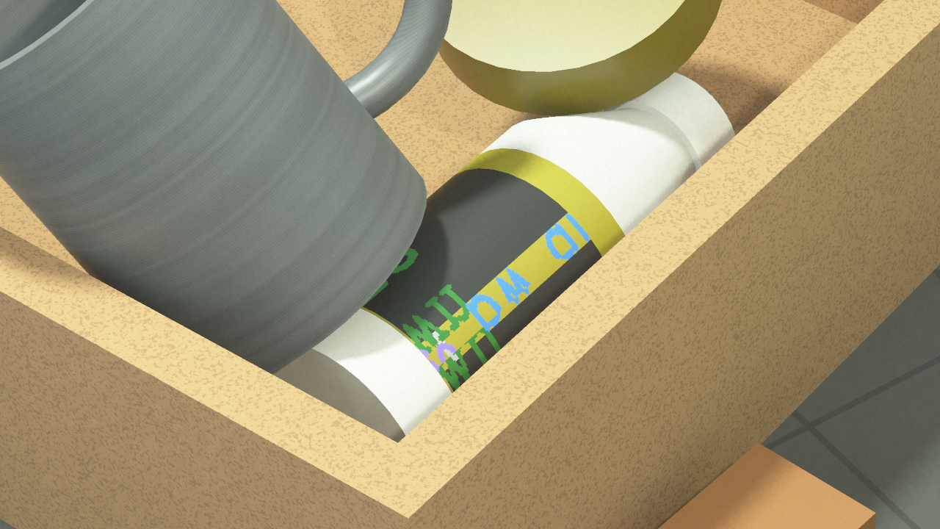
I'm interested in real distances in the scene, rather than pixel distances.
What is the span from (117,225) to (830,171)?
151mm

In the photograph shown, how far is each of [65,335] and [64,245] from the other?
0.028 meters

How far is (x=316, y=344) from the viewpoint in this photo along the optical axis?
2.298 feet

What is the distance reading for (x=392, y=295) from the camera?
71.0 centimetres

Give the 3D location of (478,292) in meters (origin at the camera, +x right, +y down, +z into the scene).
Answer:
(0.002, 0.006, 0.714)

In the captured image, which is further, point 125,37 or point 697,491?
point 697,491

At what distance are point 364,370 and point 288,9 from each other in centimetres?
19.1

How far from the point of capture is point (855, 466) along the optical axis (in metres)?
0.743

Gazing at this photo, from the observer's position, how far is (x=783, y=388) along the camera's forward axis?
747 millimetres

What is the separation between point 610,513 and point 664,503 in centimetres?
2.2

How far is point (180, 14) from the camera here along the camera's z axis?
66.7 centimetres

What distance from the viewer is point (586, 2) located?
0.756 metres

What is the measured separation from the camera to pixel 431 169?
817 mm

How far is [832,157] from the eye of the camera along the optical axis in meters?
0.719

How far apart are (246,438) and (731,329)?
0.114m

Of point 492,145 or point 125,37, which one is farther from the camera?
point 492,145

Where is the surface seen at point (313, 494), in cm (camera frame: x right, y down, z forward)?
(-3.0, 4.4, 65.2)

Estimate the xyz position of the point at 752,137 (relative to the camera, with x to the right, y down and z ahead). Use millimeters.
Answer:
(58, -26, 710)

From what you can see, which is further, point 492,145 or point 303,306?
point 492,145

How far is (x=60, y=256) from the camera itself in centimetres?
80.0

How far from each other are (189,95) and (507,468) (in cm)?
9.5
